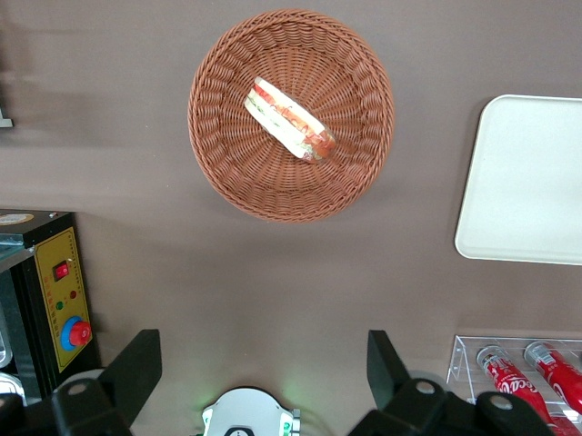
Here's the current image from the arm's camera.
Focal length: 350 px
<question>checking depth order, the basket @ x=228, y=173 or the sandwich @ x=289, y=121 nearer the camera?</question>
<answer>sandwich</answer>
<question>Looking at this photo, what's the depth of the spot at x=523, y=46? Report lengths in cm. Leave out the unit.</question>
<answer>50.3</answer>
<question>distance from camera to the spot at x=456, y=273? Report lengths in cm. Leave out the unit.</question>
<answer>61.9</answer>
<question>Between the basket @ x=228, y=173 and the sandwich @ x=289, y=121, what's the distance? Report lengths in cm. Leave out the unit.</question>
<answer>14.7</answer>
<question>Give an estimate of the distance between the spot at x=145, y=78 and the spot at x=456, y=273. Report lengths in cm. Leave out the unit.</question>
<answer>60.7</answer>
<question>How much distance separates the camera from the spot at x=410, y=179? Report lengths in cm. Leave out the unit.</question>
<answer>57.0</answer>
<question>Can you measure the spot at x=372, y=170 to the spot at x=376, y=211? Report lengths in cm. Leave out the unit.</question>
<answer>9.8</answer>
